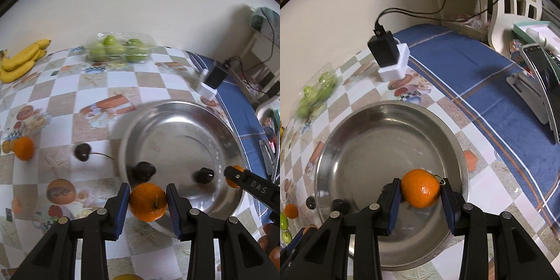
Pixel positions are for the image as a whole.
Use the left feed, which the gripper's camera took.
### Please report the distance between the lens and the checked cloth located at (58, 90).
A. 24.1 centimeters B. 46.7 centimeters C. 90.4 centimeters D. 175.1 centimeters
A.

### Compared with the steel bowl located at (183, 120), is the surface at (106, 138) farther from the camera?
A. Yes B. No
B.

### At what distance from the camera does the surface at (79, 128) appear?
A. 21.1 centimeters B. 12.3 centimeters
A.

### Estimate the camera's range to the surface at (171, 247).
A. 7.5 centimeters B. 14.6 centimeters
B.

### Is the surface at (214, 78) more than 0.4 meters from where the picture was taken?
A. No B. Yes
A.

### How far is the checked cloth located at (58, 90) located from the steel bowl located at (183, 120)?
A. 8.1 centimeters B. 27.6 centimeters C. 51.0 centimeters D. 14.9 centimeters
B.

